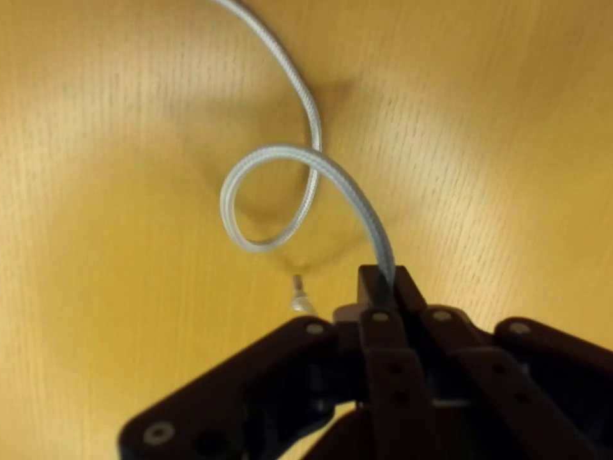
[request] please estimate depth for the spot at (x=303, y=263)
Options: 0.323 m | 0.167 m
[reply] 0.323 m
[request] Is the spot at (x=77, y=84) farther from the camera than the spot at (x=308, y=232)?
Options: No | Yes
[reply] No
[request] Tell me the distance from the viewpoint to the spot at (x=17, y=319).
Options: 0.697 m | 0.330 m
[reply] 0.330 m
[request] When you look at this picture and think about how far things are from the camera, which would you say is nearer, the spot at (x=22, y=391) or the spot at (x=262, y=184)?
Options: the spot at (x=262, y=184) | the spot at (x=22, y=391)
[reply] the spot at (x=262, y=184)
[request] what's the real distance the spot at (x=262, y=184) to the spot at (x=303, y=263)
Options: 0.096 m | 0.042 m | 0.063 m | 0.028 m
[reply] 0.063 m
